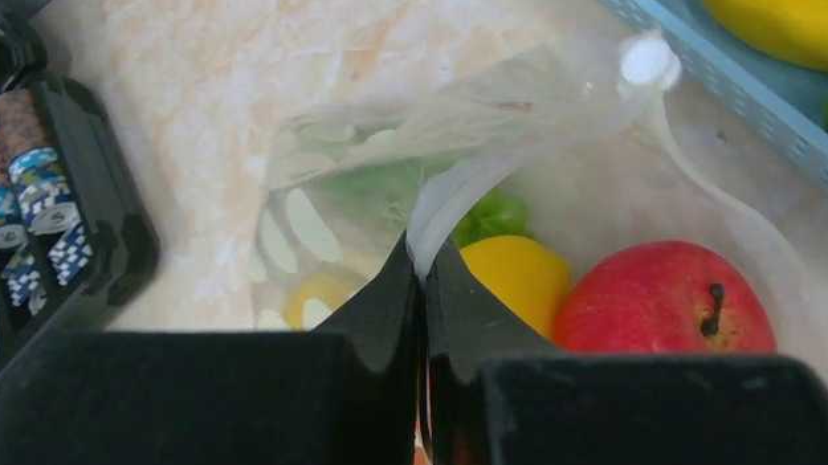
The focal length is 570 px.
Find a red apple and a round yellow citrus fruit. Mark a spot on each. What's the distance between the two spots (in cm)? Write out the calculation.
Red apple: pixel (664, 300), depth ≈ 21.5 cm
Round yellow citrus fruit: pixel (517, 266), depth ≈ 25.4 cm
Offset across the image ≈ 5.0 cm
Depth offset = 25.4 − 21.5 = 3.9 cm
Straight-line distance = √(offset across the image² + depth offset²) = √(5.0² + 3.9²) = 6.3 cm
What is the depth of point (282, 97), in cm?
40.6
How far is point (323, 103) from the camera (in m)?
0.389
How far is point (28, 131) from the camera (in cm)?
43.5
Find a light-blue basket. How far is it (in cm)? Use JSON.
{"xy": [790, 119], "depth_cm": 18.9}
